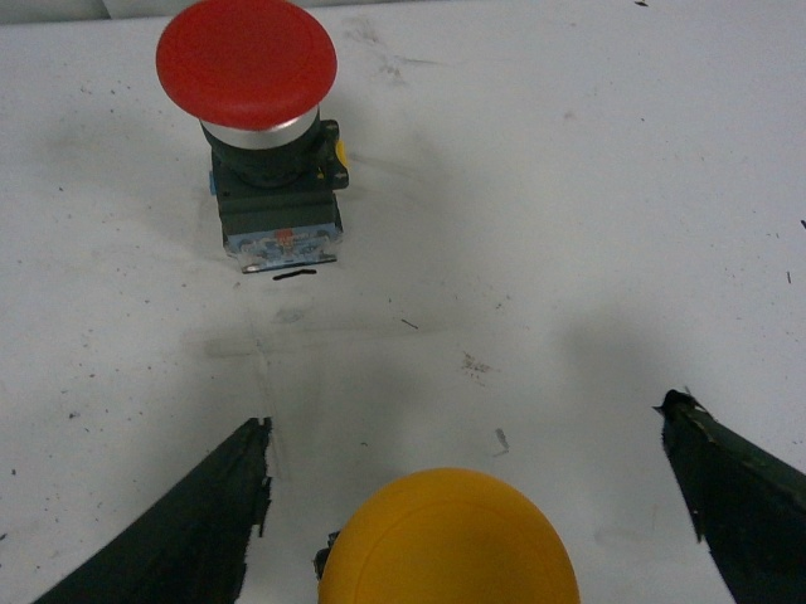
If the yellow button at x=447, y=542 and the red-capped button at x=248, y=64 swapped places, would the yellow button at x=447, y=542 look bigger to the camera afterward? No.
If the camera were centred on the yellow button at x=447, y=542 and should pan to centre the red-capped button at x=248, y=64, which pan direction would be an error, left or right? Right.
For someone opposite the camera, to bring the yellow button at x=447, y=542 closer to the red-capped button at x=248, y=64, should I say move it to your right or left? Right.
Applying a synthetic depth-of-field filter focused right near the lens, which would lose less detail, the red-capped button at x=248, y=64 or the yellow button at x=447, y=542? The yellow button.
